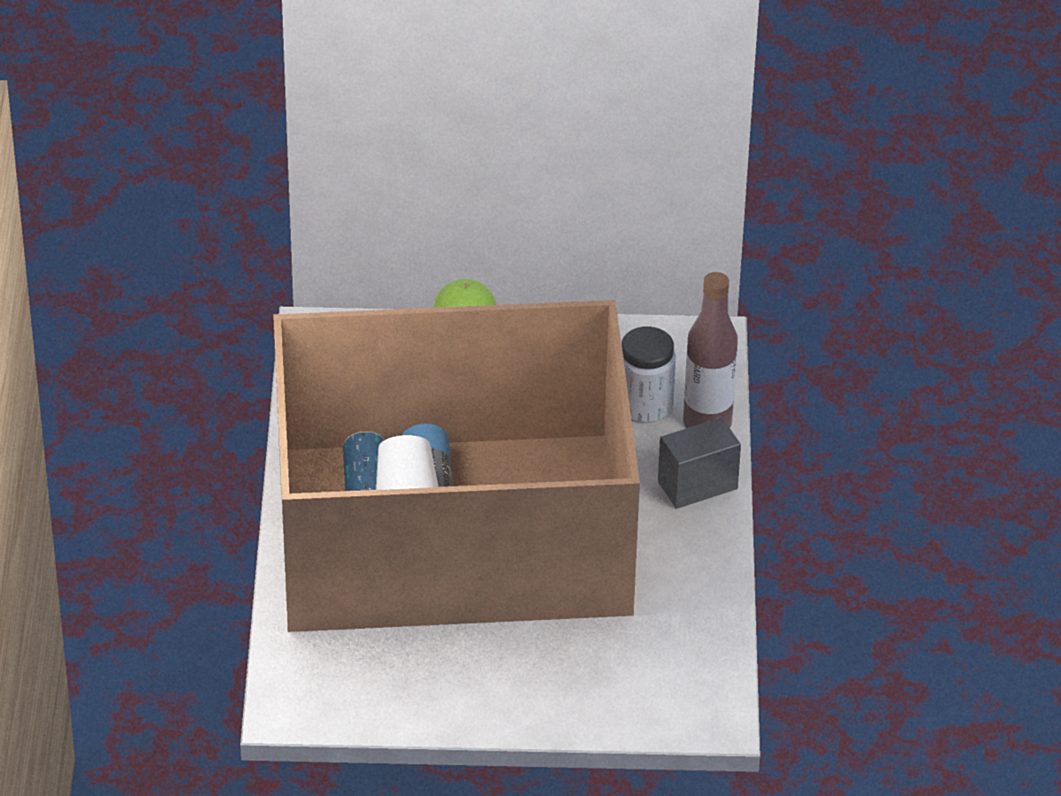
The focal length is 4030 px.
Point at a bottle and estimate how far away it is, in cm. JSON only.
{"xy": [711, 357], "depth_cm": 478.3}
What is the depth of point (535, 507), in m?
4.53
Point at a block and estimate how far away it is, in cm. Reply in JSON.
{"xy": [698, 463], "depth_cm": 475.0}
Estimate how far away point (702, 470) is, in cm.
476.3
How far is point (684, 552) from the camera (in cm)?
474.0
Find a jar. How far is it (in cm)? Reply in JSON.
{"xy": [649, 372], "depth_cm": 483.1}
